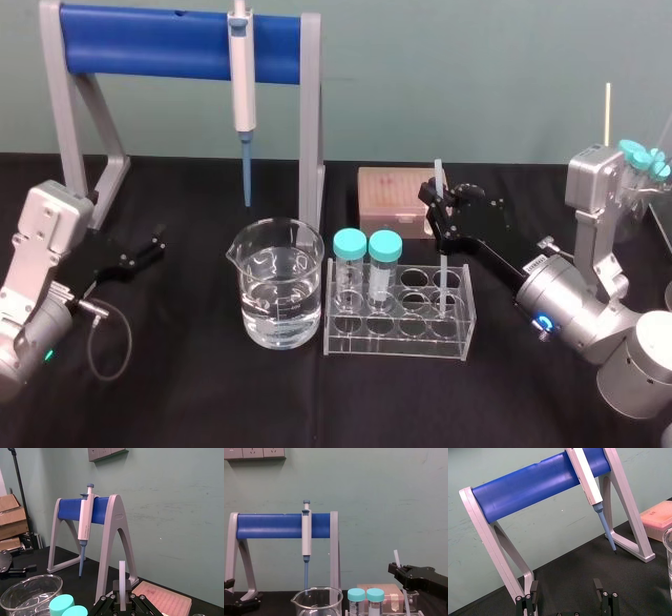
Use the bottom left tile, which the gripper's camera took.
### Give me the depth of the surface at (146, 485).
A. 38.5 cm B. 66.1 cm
B.

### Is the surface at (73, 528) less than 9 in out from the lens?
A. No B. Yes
A.

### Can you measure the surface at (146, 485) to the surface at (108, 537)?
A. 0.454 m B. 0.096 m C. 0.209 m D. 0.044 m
A.

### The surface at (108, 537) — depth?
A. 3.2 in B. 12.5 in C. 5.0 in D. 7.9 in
B.

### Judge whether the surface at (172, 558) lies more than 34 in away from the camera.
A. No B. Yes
A.

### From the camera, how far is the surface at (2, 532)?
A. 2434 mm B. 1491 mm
B.

